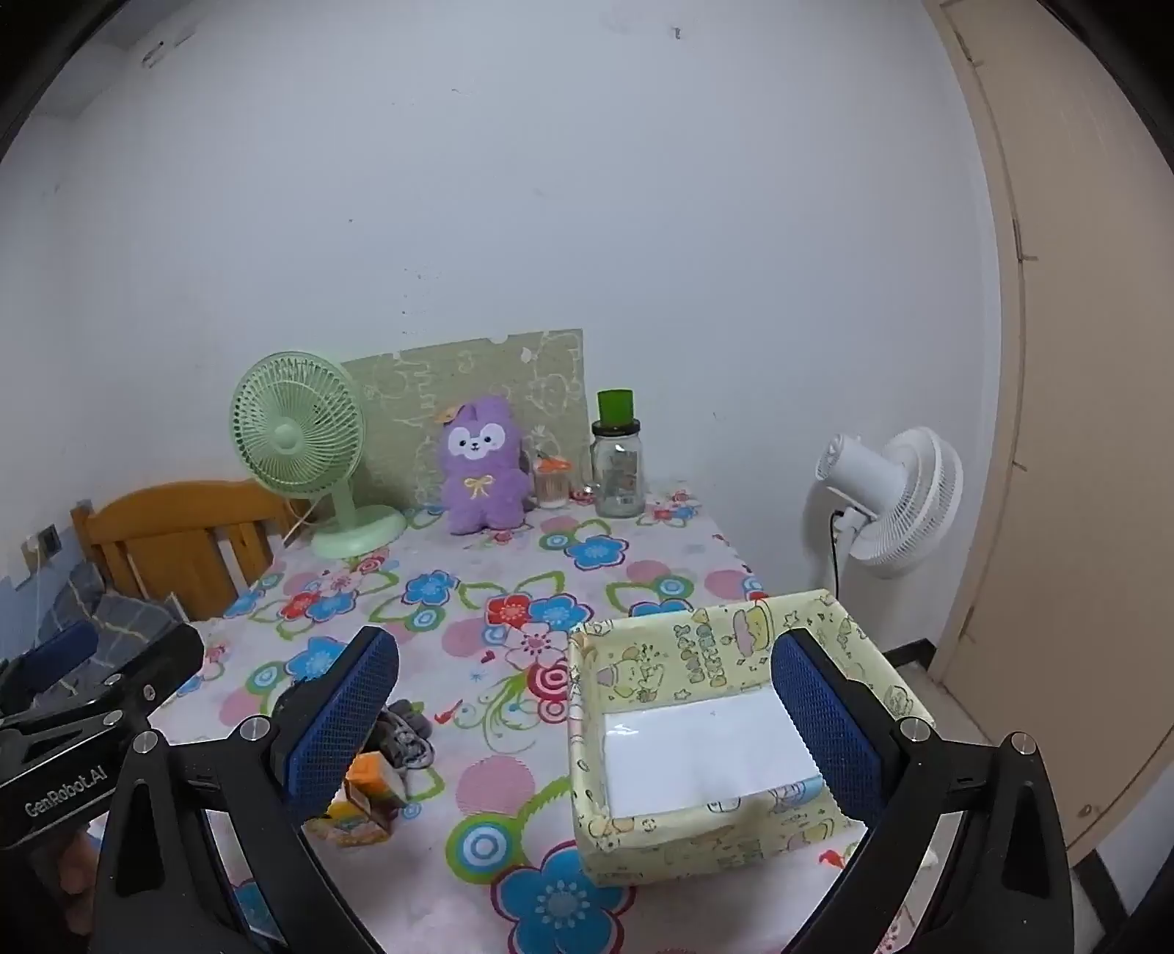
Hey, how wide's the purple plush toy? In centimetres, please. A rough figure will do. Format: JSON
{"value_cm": 13}
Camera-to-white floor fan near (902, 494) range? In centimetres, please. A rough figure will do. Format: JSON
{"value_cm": 64}
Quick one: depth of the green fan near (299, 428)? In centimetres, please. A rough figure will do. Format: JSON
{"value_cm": 51}
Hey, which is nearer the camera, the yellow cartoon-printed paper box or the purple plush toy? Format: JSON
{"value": "yellow cartoon-printed paper box"}
